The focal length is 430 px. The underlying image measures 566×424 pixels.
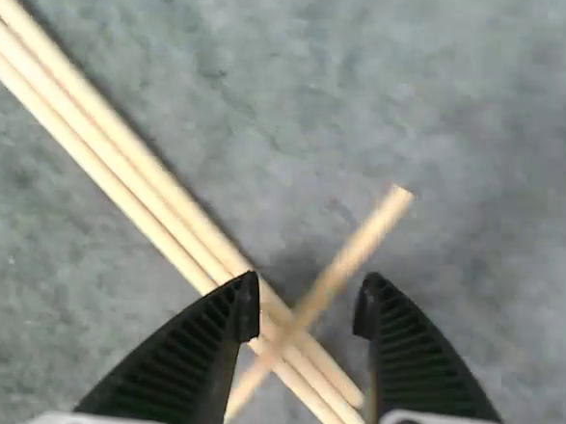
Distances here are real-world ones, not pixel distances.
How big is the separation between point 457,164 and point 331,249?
0.048 meters

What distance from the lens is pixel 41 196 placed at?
13.2cm

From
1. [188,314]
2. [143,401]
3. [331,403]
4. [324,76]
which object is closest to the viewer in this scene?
[143,401]

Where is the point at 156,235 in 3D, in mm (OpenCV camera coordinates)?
(-39, 7, 135)

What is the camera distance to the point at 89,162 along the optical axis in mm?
129

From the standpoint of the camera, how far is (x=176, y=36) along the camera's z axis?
0.125 meters

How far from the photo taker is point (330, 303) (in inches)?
5.68

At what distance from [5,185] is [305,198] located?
8.9 centimetres

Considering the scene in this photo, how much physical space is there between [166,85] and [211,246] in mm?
49

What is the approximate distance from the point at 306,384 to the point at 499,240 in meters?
0.081

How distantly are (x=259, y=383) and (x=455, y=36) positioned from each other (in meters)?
0.127

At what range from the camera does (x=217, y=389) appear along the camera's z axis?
0.315ft

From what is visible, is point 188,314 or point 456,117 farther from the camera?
point 456,117

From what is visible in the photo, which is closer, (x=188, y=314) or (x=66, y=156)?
(x=188, y=314)

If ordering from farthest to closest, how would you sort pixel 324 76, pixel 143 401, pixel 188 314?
1. pixel 324 76
2. pixel 188 314
3. pixel 143 401

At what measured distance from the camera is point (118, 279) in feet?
0.455

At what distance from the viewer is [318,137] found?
13.2 centimetres

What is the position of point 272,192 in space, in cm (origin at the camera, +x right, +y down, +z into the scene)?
(-0.3, -0.6, 13.5)

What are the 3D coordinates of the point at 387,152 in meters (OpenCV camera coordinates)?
(0.032, -0.018, 0.134)

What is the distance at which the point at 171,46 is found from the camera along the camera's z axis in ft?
0.410

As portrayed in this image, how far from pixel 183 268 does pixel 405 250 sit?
72mm

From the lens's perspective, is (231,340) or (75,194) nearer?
(231,340)

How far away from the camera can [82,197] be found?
132 millimetres
